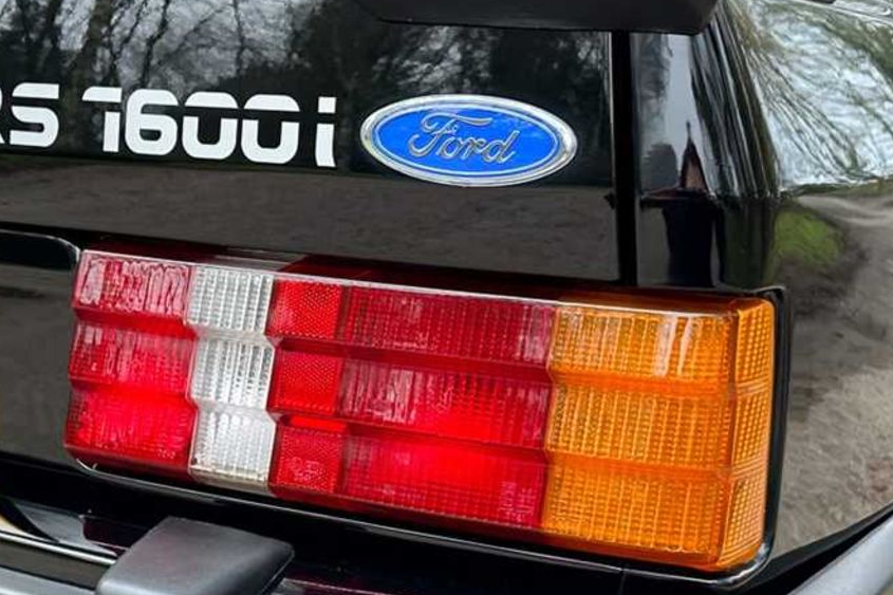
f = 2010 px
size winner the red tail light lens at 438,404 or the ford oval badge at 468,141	the red tail light lens
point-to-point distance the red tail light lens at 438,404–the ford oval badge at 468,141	14.8 cm
